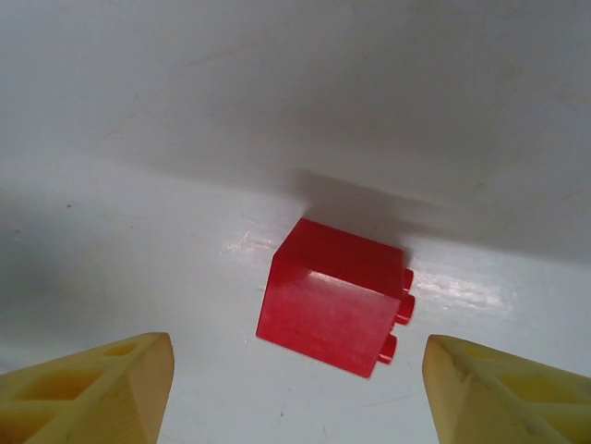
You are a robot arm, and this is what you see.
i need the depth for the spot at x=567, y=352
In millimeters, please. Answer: Around 124 mm.
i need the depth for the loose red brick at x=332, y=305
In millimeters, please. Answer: Around 106 mm.
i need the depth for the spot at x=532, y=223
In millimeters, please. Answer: Around 112 mm.
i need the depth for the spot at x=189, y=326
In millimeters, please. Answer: Around 168 mm.
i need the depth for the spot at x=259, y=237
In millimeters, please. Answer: Around 141 mm.
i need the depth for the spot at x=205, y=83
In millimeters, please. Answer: Around 125 mm.
